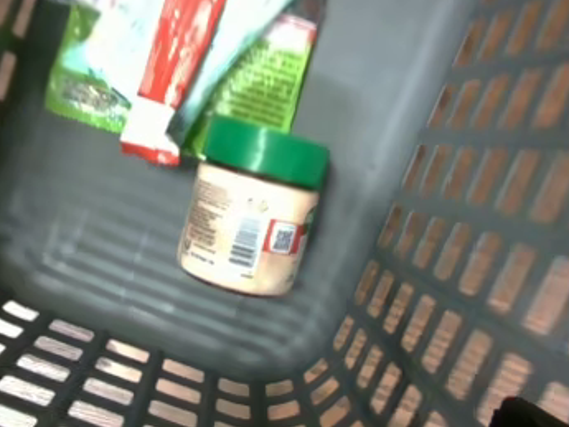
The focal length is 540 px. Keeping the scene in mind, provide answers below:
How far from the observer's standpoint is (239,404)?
299mm

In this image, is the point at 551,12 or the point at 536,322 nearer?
the point at 536,322

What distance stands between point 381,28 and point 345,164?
0.080m

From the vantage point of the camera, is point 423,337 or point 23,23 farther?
point 23,23

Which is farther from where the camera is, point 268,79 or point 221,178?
point 268,79

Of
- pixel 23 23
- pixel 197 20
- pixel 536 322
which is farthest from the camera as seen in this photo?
pixel 23 23

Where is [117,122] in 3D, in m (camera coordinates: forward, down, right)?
(0.310, -0.053, -0.098)

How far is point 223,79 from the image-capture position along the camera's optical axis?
30.8 centimetres

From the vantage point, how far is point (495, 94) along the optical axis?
0.261 meters

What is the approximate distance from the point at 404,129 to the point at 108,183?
181mm

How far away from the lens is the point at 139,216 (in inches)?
12.88

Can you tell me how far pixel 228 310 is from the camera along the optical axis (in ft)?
1.105

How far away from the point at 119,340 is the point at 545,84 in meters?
0.257

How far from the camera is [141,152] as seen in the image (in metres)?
0.281

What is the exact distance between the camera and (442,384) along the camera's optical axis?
21.3cm

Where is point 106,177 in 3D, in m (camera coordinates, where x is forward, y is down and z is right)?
(0.322, -0.022, -0.110)

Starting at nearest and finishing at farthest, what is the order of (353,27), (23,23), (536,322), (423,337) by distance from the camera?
(536,322) → (423,337) → (23,23) → (353,27)

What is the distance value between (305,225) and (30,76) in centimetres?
18.2

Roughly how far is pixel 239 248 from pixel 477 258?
0.108 meters

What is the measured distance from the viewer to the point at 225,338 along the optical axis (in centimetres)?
33.6

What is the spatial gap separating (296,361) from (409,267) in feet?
0.340

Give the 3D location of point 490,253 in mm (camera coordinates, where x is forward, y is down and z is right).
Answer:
(219, 16, 81)

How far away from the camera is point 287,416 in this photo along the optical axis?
0.289 metres
